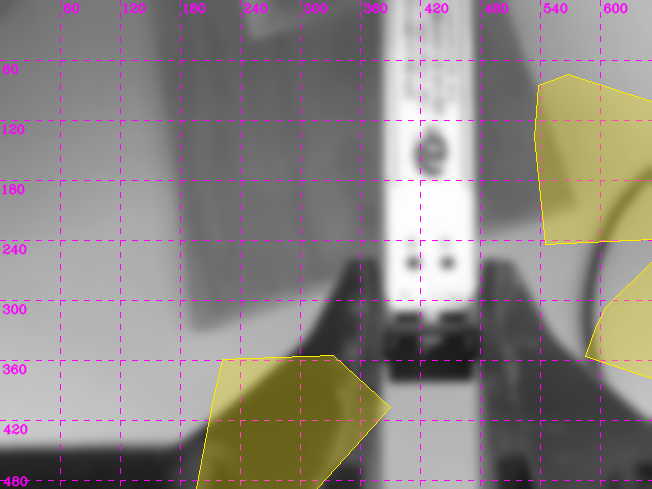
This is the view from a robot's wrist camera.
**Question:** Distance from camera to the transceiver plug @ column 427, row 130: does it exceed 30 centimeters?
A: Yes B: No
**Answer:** B

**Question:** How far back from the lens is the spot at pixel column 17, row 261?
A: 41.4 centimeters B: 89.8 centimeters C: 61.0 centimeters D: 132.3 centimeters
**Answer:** C

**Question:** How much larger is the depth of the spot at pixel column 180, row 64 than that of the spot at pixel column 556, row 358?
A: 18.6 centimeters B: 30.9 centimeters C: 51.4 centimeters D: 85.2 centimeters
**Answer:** C

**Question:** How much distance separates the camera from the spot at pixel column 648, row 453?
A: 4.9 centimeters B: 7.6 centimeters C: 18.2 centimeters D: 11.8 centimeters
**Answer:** B

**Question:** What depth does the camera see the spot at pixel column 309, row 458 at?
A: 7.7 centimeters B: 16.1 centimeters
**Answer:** A

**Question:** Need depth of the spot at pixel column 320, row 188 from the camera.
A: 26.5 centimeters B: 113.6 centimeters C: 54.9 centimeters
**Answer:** C

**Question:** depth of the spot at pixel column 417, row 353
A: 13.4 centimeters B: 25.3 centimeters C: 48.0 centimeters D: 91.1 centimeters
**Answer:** A

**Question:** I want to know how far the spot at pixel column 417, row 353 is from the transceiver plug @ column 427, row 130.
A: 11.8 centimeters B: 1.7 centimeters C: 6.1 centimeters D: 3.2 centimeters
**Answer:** D

